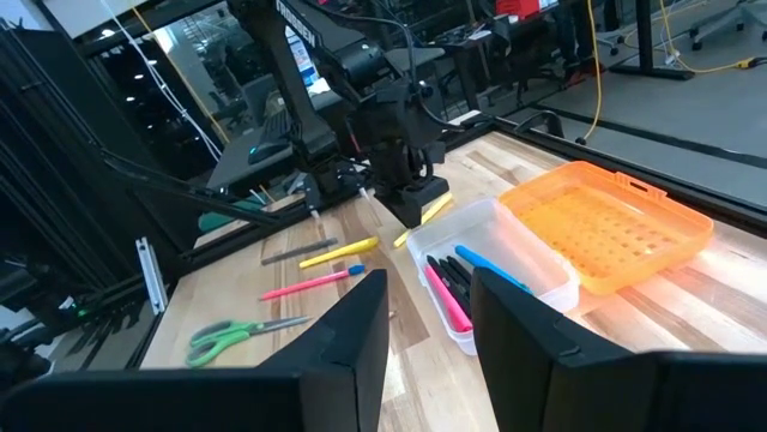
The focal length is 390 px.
[INFO] end effector tip to the blue pen located at <470, 256> distance: 371 mm.
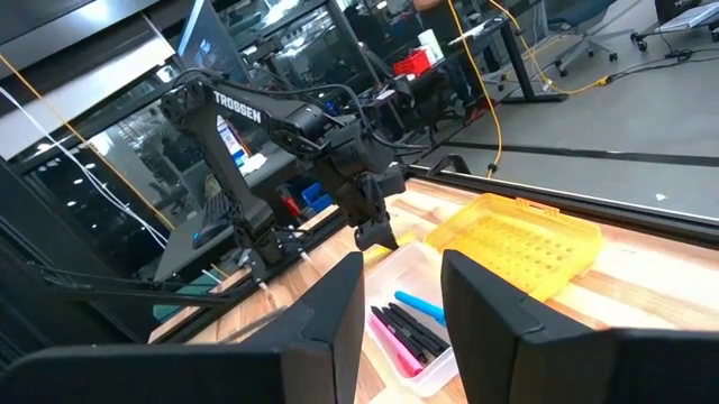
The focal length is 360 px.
[INFO] end effector tip to the blue pen located at <408, 299> distance: 384 mm.
